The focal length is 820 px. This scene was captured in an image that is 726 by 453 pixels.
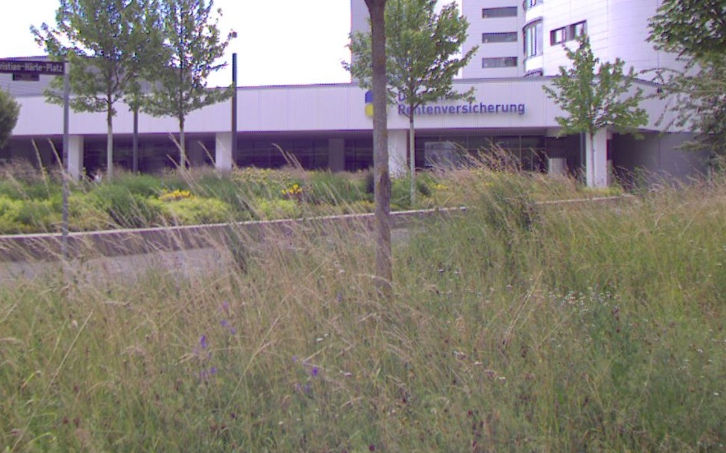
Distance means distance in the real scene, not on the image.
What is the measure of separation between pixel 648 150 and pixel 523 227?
41.9 meters

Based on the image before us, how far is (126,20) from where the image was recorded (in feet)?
60.9

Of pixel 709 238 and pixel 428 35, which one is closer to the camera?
pixel 709 238

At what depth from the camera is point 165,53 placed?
19.8 m

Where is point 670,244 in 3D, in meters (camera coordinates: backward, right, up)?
(-7.83, 2.67, -0.14)

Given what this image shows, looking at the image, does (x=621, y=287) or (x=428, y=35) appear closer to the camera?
(x=621, y=287)

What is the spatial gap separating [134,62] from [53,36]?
211 cm

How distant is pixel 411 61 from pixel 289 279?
14999mm

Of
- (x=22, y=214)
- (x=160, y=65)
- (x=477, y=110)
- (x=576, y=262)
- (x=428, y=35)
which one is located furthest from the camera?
(x=477, y=110)

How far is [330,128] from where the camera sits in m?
45.8

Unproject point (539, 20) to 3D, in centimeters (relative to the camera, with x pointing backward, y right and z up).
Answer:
(-5575, 1144, 1313)

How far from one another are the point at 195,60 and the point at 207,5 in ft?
5.06

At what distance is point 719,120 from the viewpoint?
67.8 feet

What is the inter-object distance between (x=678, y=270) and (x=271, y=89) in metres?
38.3

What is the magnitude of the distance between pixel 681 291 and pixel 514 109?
3689 centimetres

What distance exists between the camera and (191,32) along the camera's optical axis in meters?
22.3

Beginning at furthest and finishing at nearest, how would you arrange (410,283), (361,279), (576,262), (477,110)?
(477,110)
(576,262)
(410,283)
(361,279)

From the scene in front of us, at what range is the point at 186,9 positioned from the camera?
71.2 ft

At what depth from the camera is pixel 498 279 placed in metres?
6.80

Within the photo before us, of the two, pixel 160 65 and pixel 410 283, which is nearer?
pixel 410 283

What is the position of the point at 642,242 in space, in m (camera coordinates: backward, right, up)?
(-8.15, 2.54, -0.12)

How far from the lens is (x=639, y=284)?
24.2 feet

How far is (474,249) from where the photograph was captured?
8177mm
